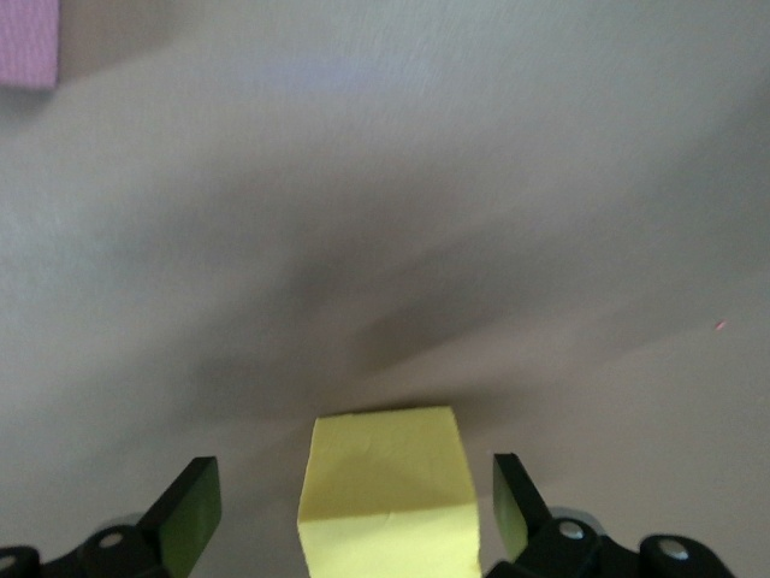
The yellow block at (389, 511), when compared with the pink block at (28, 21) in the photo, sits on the right.
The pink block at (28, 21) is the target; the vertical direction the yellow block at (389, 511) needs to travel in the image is up.
